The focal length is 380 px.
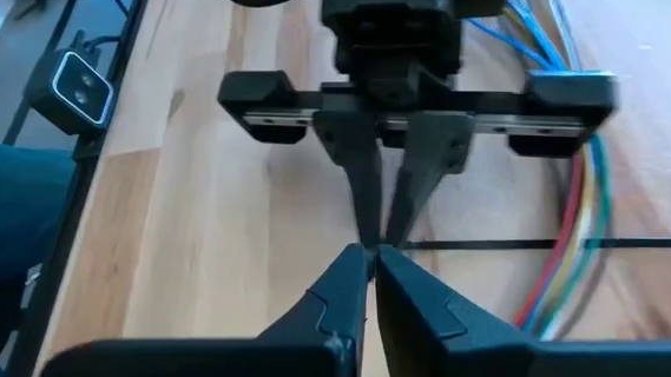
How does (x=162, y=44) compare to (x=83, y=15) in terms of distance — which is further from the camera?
(x=83, y=15)

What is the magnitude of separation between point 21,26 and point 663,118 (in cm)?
288.1

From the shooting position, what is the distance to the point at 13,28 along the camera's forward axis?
84.84 inches

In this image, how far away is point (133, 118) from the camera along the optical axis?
12.20 inches

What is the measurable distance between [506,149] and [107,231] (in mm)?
263

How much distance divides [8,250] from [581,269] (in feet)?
2.159

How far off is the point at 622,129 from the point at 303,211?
0.633ft

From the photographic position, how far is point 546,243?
19.7 cm

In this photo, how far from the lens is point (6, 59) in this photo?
78.97 inches

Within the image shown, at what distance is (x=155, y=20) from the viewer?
1.231 feet

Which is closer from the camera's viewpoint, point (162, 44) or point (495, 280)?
point (495, 280)

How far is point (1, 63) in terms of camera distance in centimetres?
199.3

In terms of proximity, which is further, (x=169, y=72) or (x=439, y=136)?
(x=169, y=72)

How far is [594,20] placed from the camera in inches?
10.45

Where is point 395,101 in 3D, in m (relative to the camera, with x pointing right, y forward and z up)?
(0.028, 0.182, 0.041)

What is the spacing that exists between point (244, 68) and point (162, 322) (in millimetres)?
200

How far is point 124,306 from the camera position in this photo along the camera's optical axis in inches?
8.86

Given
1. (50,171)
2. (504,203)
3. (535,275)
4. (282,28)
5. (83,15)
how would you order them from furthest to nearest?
1. (83,15)
2. (50,171)
3. (282,28)
4. (504,203)
5. (535,275)

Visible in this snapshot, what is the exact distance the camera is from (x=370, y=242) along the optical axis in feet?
0.574

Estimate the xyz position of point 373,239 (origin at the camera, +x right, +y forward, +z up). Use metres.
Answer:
(0.017, 0.175, -0.023)

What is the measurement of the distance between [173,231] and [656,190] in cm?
27.9

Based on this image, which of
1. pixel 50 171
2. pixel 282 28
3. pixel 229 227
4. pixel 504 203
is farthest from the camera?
pixel 50 171

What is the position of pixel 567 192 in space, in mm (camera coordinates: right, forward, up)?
(128, 208, -2)
